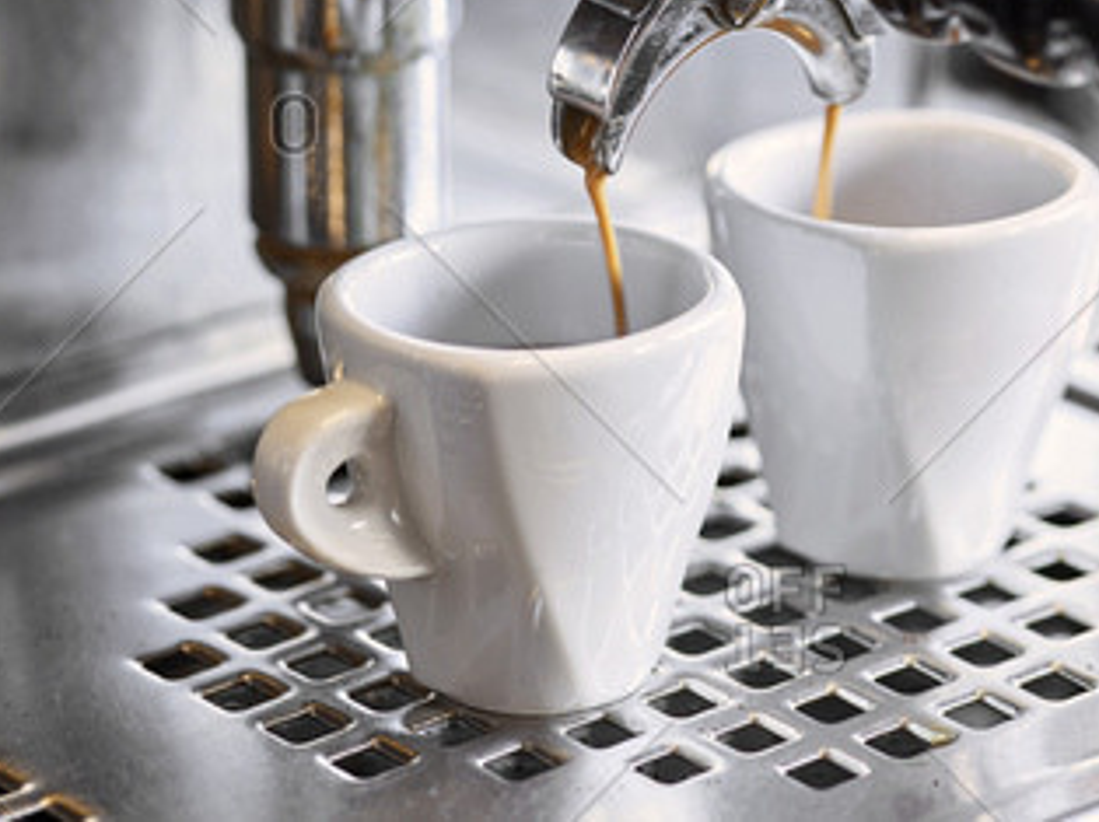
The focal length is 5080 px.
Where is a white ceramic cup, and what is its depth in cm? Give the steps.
Pixel: (512, 452)
Endpoints: (474, 704), (547, 218)
Size in pixels = sqrt((547 - 474)^2 + (704 - 218)^2) = 491 px
True size: about 7.1 cm
Distance = focal length * true size / size in pixels = 5080 * 7.1 / 491 = 73.5 cm
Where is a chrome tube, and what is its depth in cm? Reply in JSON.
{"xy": [341, 33], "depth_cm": 78.7}
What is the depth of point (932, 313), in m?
0.761
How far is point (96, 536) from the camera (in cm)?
79.2
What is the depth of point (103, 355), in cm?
83.9
